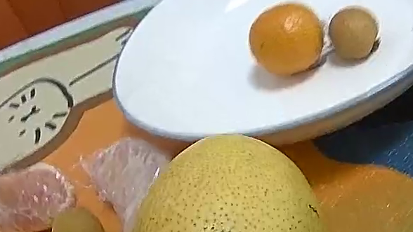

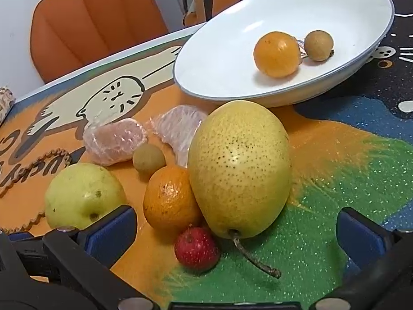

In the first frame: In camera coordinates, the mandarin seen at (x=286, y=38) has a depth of 0.26 m.
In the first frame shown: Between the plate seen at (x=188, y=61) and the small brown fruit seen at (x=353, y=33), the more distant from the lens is the plate.
